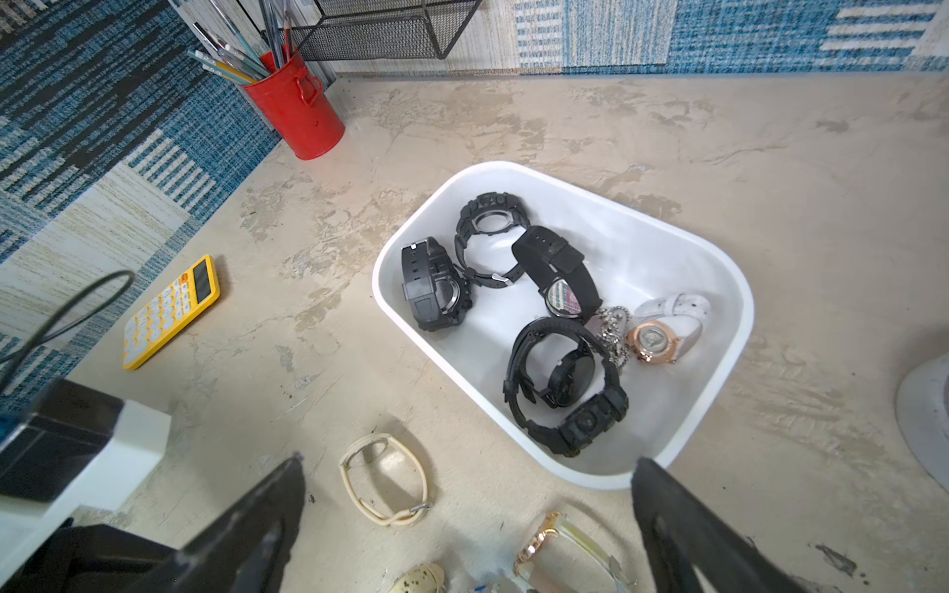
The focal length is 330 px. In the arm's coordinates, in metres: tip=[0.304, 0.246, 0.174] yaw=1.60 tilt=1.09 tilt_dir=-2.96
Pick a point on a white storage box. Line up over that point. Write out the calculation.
White storage box: at (647, 260)
Going straight down, the gripper lands at: (538, 517)
Offset right in the picture ≈ 0.104 m
Offset up in the picture ≈ 0.151 m
Picture right, in the arm's axes = (cos(yaw), sin(yaw)) = (cos(1.60), sin(1.60)) = (-0.029, 1.000)
Picture up, in the arm's axes = (-sin(yaw), cos(yaw)) = (-1.000, -0.029)
Move = offset right × picture right + offset up × picture up = 0.104 × (-0.029, 1.000) + 0.151 × (-1.000, -0.029) = (-0.154, 0.100) m
New position = tip + move = (0.304, 0.246) + (-0.154, 0.100) = (0.150, 0.346) m
Distance to move = √((-0.154)² + 0.100²) = 0.184 m
Lined up to begin with (within 0.02 m)? 0.184 ≥ 0.02, so no
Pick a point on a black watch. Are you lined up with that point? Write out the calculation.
Black watch: at (423, 262)
Going straight down, the gripper lands at: (538, 517)
Offset right in the picture ≈ -0.062 m
Offset up in the picture ≈ 0.156 m
Picture right, in the arm's axes = (cos(yaw), sin(yaw)) = (cos(1.60), sin(1.60)) = (-0.029, 1.000)
Picture up, in the arm's axes = (-sin(yaw), cos(yaw)) = (-1.000, -0.029)
Move = offset right × picture right + offset up × picture up = -0.062 × (-0.029, 1.000) + 0.156 × (-1.000, -0.029) = (-0.154, -0.067) m
New position = tip + move = (0.304, 0.246) + (-0.154, -0.067) = (0.150, 0.179) m
Distance to move = √((-0.154)² + (-0.067)²) = 0.168 m
Lined up (within 0.02 m)? 0.168 ≥ 0.02, so no
